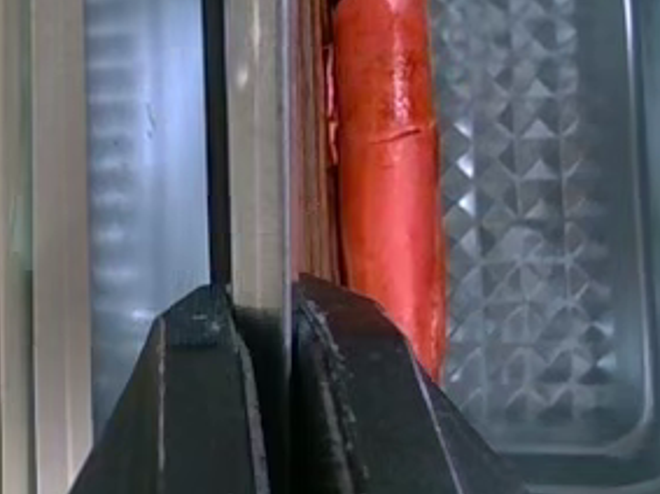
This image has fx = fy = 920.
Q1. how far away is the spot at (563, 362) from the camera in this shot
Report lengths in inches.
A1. 11.5 inches.

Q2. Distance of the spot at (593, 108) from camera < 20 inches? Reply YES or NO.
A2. YES.

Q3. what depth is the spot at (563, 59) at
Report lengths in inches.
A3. 11.5 inches.

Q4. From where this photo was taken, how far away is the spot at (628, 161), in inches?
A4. 11.3 inches.

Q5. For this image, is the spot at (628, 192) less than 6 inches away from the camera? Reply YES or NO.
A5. NO.

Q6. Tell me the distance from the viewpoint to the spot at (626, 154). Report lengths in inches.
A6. 11.3 inches.

